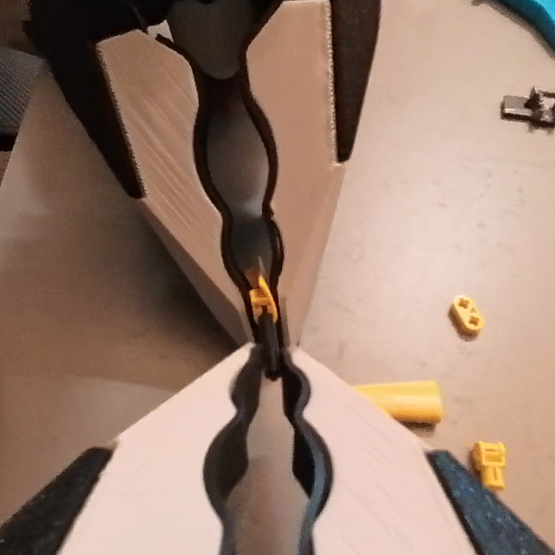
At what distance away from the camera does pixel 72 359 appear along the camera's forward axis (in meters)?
0.183

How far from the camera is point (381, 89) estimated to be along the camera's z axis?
275 mm

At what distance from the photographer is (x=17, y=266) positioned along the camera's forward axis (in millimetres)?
207

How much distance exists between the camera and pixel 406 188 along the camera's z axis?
0.778 feet

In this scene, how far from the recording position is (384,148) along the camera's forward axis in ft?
0.824

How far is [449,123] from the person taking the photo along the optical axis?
0.860 feet

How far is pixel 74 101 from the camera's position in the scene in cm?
16.2

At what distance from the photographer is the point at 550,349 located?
19.1cm
